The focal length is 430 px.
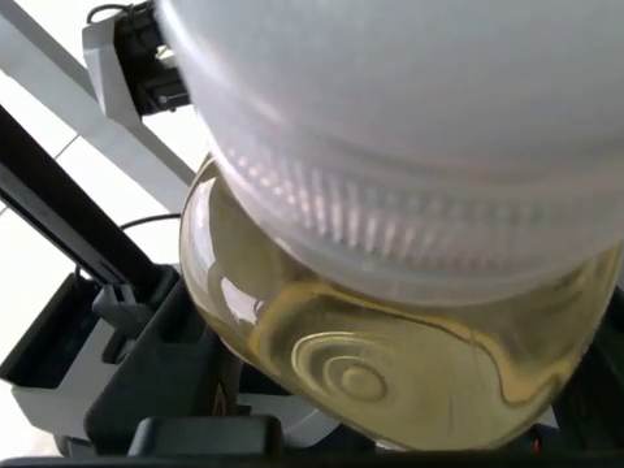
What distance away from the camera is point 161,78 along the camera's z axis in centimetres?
48.3

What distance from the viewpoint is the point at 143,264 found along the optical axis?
1.217 ft

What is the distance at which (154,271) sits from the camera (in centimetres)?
37.9

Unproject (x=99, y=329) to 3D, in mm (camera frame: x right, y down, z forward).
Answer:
(-231, 105, 482)

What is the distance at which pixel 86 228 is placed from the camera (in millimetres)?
327

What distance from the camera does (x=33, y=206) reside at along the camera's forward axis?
0.303 meters

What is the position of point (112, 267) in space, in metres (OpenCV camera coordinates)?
(-0.159, 0.027, 0.353)

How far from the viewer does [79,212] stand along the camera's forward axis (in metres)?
0.322

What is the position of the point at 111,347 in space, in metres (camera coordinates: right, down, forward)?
(-0.211, 0.121, 0.465)

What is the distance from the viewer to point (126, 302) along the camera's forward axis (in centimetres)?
37.9

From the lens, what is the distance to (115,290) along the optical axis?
0.379m

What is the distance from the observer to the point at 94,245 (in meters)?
0.336
